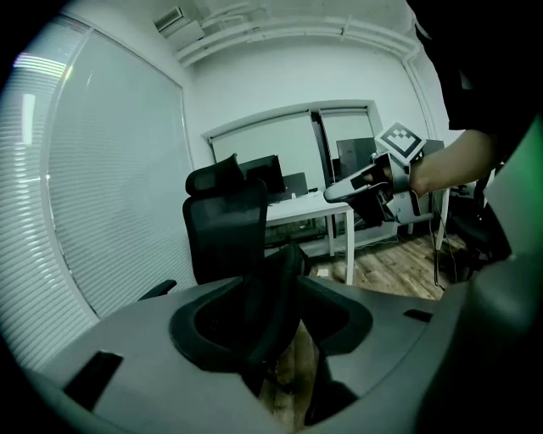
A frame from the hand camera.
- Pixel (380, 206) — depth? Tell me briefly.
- Close to 0.19 meters.
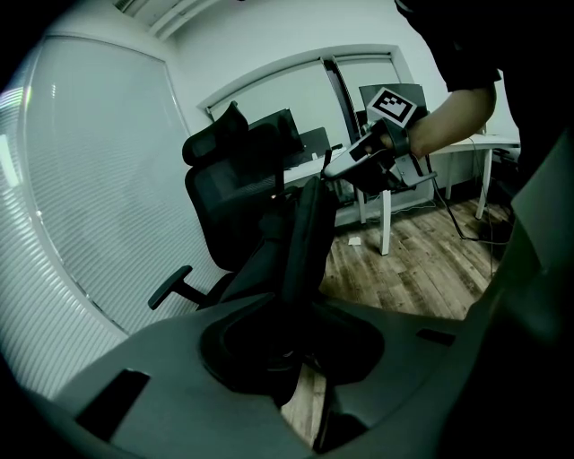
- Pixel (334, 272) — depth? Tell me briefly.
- Close to 1.08 meters.
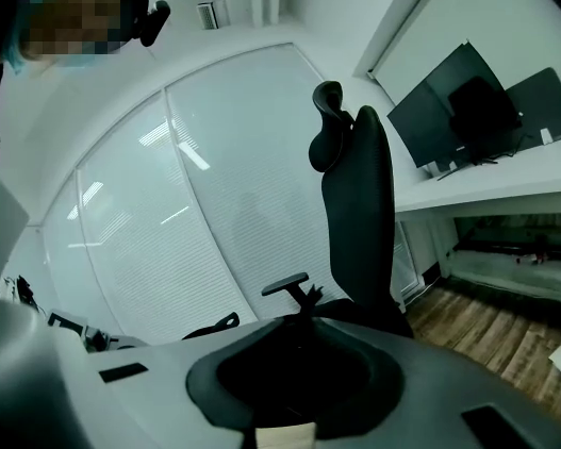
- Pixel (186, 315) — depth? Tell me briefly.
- Close to 0.95 meters.
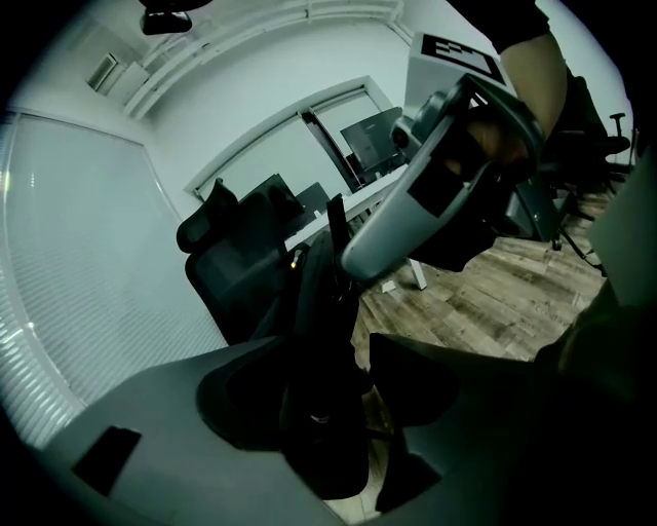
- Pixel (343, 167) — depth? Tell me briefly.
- Close to 1.55 meters.
